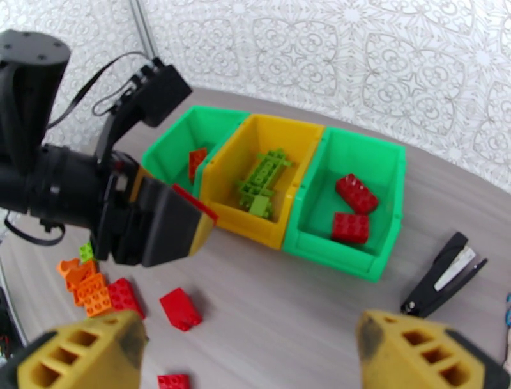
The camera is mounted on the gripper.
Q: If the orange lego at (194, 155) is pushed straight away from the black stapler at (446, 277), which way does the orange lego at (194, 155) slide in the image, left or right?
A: left
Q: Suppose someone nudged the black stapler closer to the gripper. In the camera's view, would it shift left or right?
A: left
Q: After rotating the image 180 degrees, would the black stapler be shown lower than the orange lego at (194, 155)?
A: no
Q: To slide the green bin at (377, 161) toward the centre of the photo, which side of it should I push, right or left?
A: right
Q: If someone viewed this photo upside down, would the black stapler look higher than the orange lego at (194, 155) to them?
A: yes
